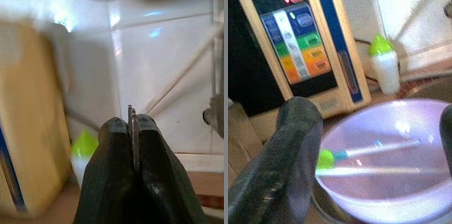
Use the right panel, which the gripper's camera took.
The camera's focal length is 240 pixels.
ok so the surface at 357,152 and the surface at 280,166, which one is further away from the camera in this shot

the surface at 357,152

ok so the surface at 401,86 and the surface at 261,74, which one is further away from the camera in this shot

the surface at 401,86

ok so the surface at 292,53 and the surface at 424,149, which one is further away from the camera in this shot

the surface at 292,53

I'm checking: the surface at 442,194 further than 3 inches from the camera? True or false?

true

